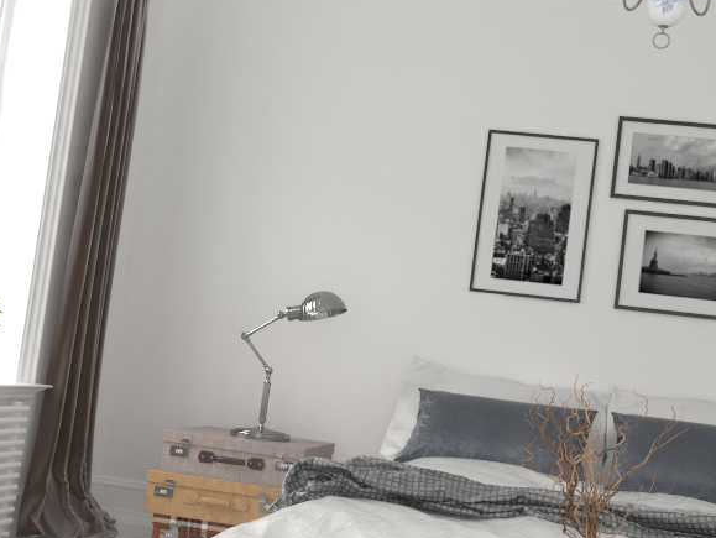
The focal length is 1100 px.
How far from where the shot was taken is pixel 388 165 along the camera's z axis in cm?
555

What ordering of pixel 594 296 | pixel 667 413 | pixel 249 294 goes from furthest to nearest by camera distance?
1. pixel 249 294
2. pixel 594 296
3. pixel 667 413

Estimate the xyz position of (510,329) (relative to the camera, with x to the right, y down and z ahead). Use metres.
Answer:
(0.74, 0.30, 5.32)

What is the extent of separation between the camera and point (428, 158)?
5.50 meters

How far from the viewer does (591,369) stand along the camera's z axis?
5202 mm

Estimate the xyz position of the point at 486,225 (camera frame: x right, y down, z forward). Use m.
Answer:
(0.64, -0.21, 5.39)

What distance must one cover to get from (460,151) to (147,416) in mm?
2083

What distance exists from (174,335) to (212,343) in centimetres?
20

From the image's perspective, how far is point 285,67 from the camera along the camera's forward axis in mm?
5736

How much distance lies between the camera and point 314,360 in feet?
18.1

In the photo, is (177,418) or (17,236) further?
(177,418)

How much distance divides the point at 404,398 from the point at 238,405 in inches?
37.7

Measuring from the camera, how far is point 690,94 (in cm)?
524

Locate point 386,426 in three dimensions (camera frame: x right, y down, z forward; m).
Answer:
(0.14, 0.78, 5.40)

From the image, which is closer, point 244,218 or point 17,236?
point 17,236

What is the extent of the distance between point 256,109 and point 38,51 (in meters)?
1.11

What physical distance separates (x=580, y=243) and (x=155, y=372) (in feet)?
7.40

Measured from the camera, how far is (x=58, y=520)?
5.00 meters

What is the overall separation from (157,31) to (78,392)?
195 centimetres

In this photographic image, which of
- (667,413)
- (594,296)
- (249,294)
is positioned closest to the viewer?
(667,413)

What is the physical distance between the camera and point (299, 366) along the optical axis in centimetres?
554

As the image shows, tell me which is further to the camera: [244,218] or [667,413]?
[244,218]

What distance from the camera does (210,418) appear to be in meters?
5.62
